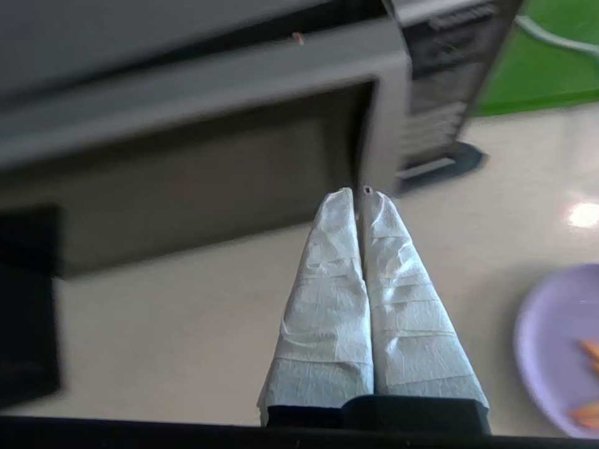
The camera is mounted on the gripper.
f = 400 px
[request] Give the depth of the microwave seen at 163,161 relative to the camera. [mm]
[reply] Roughly 293 millimeters
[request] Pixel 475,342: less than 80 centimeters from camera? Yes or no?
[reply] Yes
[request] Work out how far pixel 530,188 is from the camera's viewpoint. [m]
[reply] Roughly 0.490 meters
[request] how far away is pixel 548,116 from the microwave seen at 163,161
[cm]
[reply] Roughly 49.0 centimeters
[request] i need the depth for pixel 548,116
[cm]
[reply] Roughly 51.5 centimeters
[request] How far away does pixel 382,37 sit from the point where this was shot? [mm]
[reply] Roughly 232 millimeters
